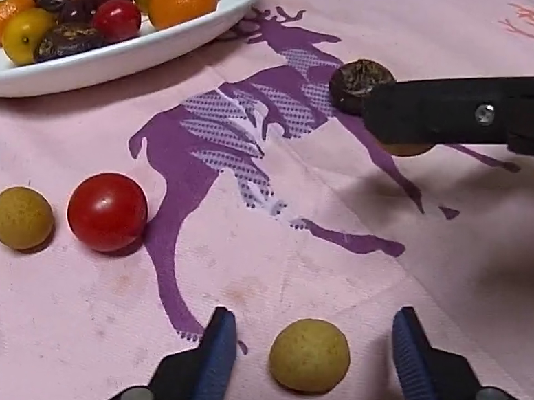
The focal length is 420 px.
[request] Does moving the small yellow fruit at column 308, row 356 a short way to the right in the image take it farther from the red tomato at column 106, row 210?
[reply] yes
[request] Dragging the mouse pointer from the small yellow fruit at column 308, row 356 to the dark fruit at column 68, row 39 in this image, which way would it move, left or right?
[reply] left
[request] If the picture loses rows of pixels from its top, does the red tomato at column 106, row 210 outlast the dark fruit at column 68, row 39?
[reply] yes
